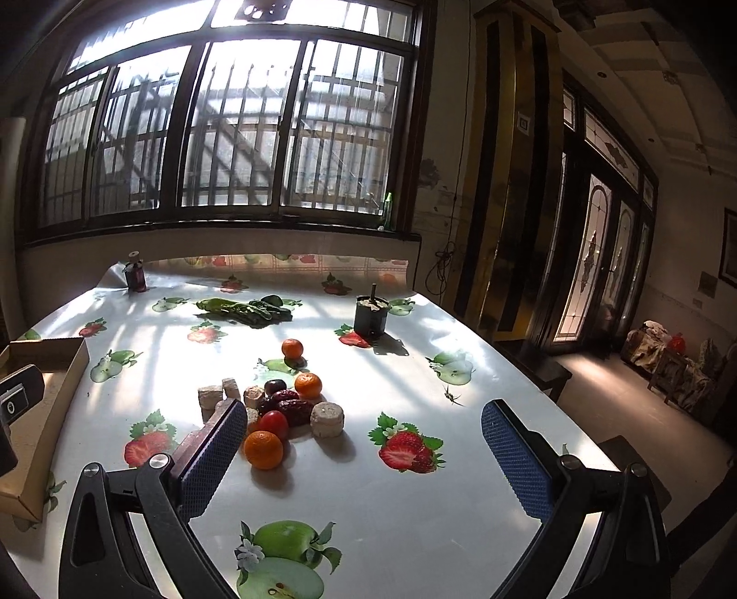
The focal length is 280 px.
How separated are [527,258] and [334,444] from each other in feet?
4.572

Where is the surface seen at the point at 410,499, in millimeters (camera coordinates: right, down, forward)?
(40, 156, 206)

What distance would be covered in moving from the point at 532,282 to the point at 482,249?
0.347 meters

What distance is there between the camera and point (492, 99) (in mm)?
1045

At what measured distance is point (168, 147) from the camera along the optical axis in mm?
1014

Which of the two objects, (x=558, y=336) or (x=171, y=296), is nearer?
(x=171, y=296)

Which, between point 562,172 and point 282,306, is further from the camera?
point 562,172

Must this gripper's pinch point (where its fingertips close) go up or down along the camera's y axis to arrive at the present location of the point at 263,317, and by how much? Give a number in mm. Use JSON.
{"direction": "up", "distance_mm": 37}

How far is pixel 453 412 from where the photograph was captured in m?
0.324

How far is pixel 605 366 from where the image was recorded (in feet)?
7.234

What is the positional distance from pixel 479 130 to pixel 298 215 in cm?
108.6

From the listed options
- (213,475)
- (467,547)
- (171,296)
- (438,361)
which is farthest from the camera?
(171,296)

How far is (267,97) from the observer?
3.496 ft

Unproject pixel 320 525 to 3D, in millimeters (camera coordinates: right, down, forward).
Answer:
(-33, 160, 173)

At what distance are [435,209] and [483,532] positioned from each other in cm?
148.7

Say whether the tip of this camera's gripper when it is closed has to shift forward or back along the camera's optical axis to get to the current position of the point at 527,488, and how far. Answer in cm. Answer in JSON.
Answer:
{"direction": "back", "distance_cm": 6.7}

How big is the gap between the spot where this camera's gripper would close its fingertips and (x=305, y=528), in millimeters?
138

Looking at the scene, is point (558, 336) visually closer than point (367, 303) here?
No

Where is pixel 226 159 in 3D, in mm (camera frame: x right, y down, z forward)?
(-703, -812, 1160)

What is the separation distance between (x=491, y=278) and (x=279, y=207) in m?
1.107

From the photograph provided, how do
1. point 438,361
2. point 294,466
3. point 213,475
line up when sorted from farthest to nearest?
point 438,361 > point 294,466 > point 213,475

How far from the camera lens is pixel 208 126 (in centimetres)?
105.2

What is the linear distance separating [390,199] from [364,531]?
1.458m

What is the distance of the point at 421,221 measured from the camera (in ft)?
4.669

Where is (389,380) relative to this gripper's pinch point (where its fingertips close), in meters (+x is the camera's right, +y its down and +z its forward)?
(0.034, 0.049, 0.249)

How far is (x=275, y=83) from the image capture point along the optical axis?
1.038 meters

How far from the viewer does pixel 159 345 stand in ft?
1.174
